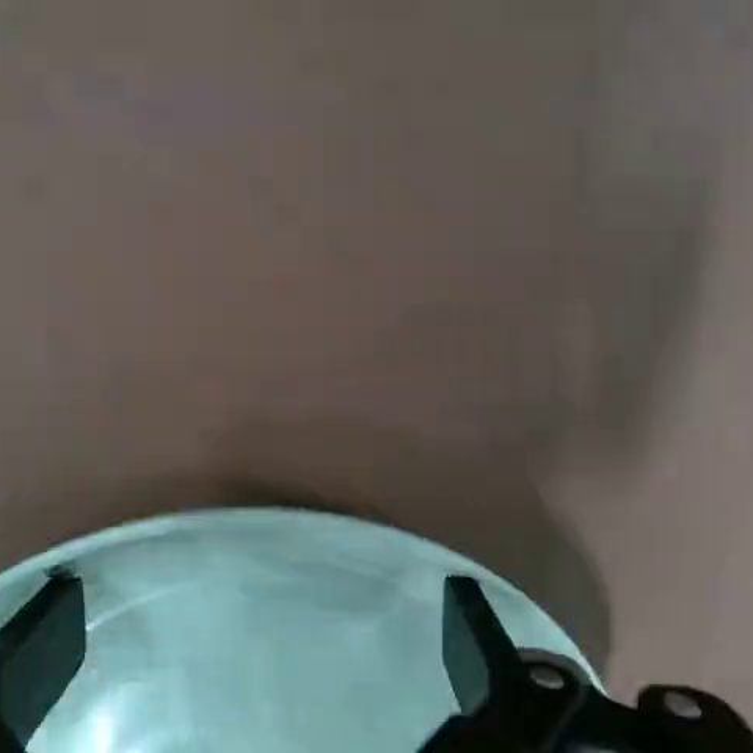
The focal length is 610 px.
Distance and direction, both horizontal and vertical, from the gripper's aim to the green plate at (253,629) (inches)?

0.1 left; 0.4 down

